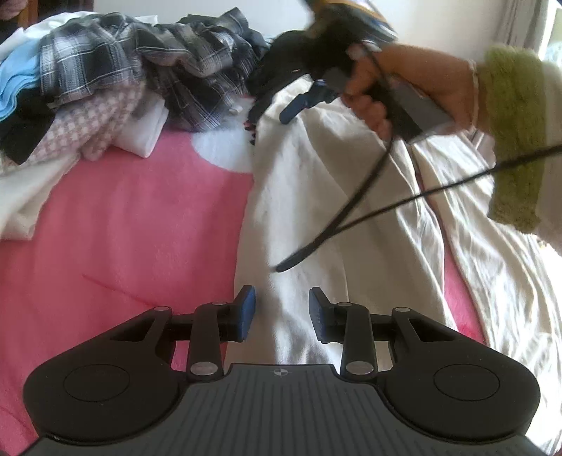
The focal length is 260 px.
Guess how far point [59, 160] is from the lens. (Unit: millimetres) 176 mm, roughly.
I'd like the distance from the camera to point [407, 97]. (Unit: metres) Looks like 0.156 m.
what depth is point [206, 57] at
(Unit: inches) It's about 8.4 in away.
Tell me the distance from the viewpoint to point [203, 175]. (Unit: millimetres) It's roughly 230 mm from the lens.
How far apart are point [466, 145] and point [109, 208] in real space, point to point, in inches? I get 24.3 in.
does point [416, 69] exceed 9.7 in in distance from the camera No
